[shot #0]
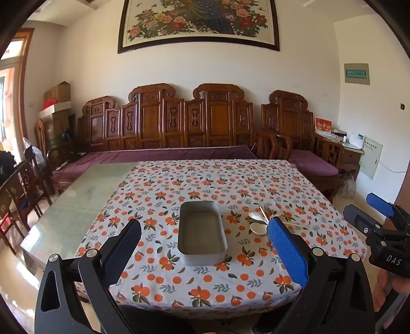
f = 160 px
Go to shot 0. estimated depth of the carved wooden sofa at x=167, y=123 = 151 cm
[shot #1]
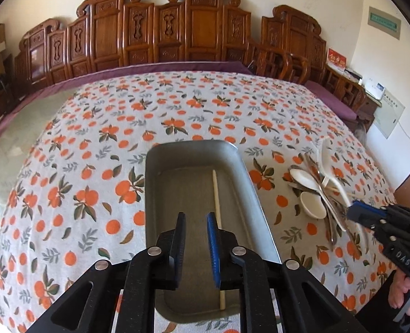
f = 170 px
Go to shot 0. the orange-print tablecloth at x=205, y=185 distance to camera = 71 cm
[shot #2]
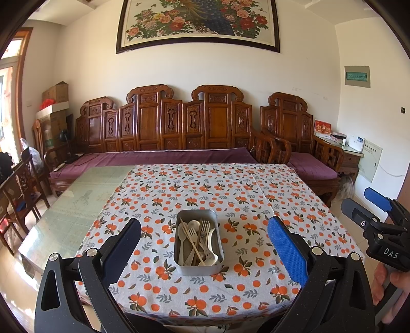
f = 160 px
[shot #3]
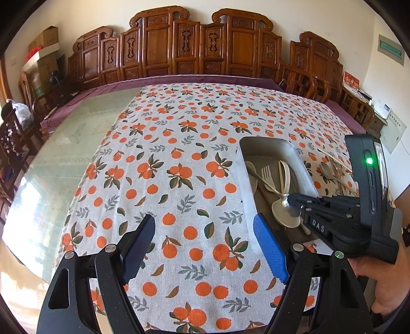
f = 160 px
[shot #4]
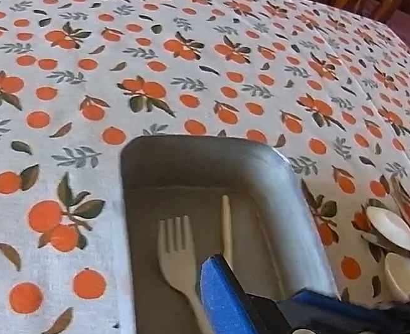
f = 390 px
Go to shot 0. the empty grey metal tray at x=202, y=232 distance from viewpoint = 46 cm
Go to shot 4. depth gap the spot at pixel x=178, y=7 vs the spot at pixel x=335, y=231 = 21 cm
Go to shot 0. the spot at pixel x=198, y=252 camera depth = 39 cm
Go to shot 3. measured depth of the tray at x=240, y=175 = 27 cm
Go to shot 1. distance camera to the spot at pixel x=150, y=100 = 42 cm
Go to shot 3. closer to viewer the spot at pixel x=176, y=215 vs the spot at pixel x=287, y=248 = the spot at pixel x=287, y=248
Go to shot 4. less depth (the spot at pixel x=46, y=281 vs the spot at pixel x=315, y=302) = the spot at pixel x=315, y=302
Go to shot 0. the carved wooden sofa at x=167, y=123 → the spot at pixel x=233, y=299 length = 155 cm
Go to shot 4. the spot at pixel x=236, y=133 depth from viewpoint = 37 cm
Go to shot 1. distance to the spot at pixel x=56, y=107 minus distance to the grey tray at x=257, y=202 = 22 cm
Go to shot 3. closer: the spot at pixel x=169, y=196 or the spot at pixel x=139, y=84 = the spot at pixel x=169, y=196
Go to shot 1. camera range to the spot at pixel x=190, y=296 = 15 cm
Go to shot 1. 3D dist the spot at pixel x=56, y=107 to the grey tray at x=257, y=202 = 64 cm
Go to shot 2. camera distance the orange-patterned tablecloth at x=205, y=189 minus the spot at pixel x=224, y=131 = -81 cm
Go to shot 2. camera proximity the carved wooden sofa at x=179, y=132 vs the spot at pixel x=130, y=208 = the spot at pixel x=130, y=208
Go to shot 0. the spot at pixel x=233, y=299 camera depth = 27 cm
